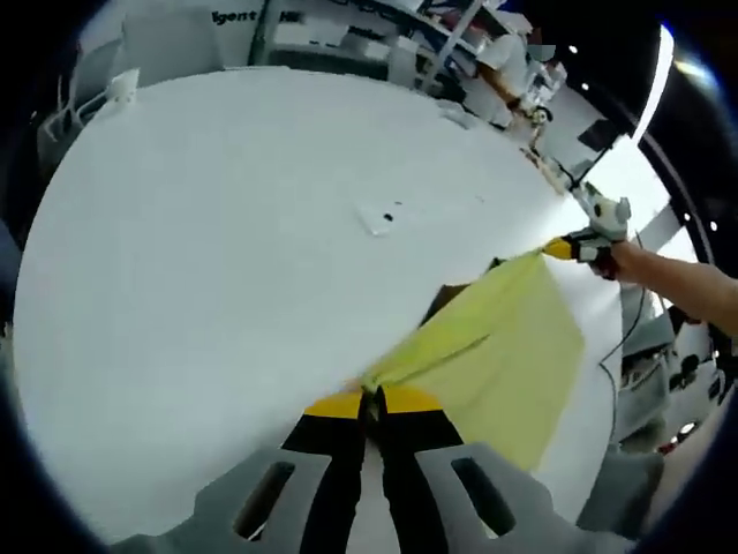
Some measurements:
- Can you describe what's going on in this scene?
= A gripper with yellow-tipped jaws holds one corner of a pale yellow cloth over a large white table, while a second gripper near a person's arm on the right holds another corner. The cloth is stretched between the two. Other equipment and furniture can be seen around the room in the background.
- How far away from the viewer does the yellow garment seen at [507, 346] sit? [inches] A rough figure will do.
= 8
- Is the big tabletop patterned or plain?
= It's plain white, with just a few small dark marks or bits on it.
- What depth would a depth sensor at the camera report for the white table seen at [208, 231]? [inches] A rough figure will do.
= 6
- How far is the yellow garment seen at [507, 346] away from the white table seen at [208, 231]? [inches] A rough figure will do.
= 11
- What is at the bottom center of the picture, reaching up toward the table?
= It's a gripper with grey and black jaws that have yellow tips.
